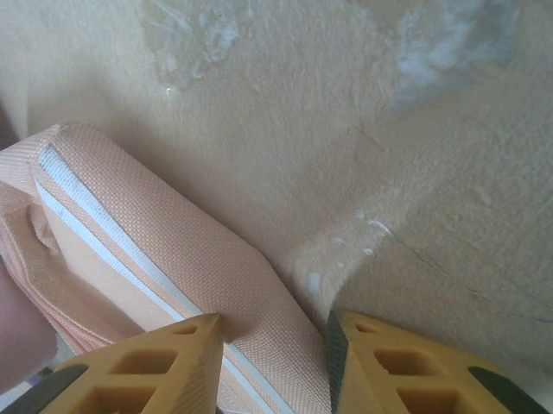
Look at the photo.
[INFO] proximity winner the surface at (x=172, y=262) vs the table at (x=389, y=129): table at (x=389, y=129)
[INFO] viewer distance to the surface at (x=281, y=130) (cm): 7.3
[INFO] farther object (the surface at (x=531, y=81) | the surface at (x=184, y=93)): surface at (x=184, y=93)
[INFO] shallower of the surface at (x=93, y=229) and the surface at (x=407, y=171): surface at (x=407, y=171)
[INFO] the surface at (x=403, y=250) depth estimate (cm): 7.1
[INFO] direct distance the surface at (x=93, y=229)–the table at (x=389, y=129) (cm): 8.0
